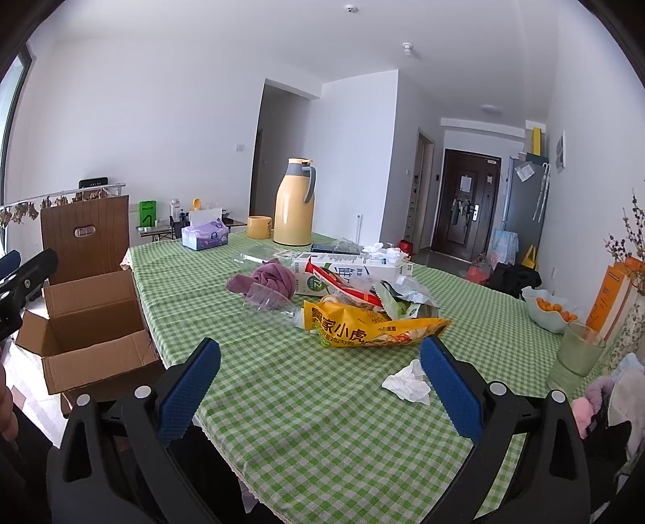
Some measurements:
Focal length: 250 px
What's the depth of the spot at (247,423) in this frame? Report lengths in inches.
8.0 in
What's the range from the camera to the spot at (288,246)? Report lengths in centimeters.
87.2 cm
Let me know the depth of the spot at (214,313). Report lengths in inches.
15.5 in
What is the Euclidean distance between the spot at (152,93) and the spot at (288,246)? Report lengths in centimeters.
254.1 cm
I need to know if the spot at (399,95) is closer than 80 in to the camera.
no
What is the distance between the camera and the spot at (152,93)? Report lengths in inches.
66.0 in
